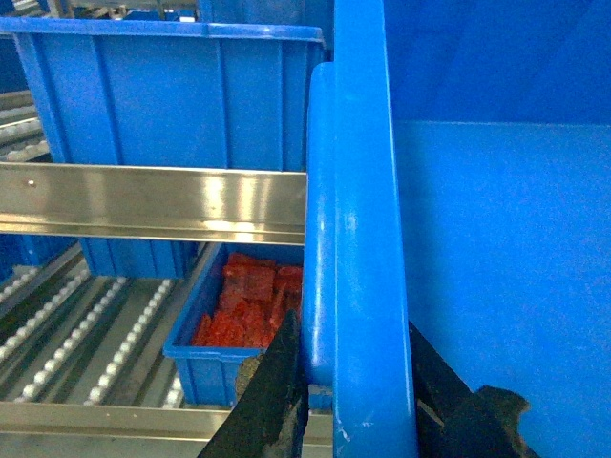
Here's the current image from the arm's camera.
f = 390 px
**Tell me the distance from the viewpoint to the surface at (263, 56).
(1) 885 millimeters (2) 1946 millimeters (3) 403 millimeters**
3

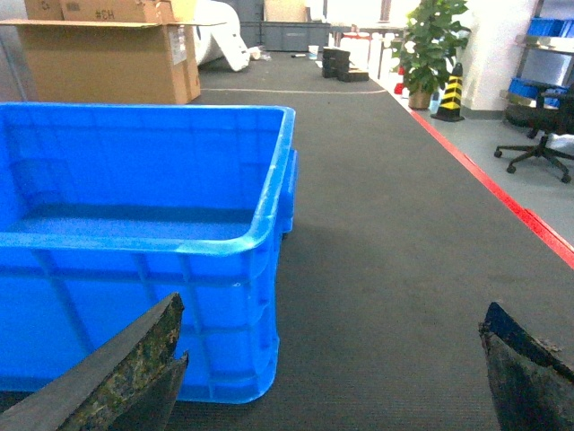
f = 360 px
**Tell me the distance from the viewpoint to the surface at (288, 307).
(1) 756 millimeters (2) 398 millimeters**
2

